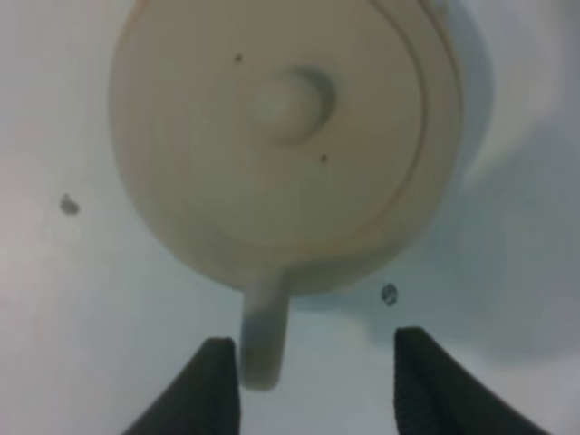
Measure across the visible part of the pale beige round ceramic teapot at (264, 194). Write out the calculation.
Actual size ≈ 10.4 cm
Edges: (130, 194), (442, 194)
Size in pixels = 442 − 130 = 312 px
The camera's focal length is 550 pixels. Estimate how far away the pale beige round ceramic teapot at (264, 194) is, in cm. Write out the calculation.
Depth = focal length × actual size / size in pixels = 550 × 10.4 / 312 = 18.3 cm
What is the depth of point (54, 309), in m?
0.192
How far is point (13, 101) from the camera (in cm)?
18.2
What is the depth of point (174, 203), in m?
0.180
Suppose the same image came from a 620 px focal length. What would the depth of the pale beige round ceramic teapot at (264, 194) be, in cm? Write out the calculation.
Depth = focal length × actual size / size in pixels = 620 × 10.4 / 312 = 20.7 cm
